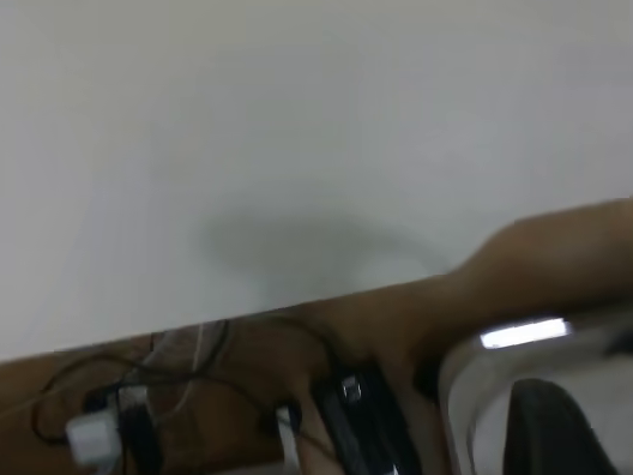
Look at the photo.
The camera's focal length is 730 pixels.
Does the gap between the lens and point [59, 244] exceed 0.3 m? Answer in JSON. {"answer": true}
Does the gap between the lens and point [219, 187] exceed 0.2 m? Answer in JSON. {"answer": true}
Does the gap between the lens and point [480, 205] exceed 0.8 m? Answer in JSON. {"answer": false}
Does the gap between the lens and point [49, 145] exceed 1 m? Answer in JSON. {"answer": false}
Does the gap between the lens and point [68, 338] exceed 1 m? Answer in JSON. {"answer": false}
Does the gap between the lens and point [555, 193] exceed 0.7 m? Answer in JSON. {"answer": false}
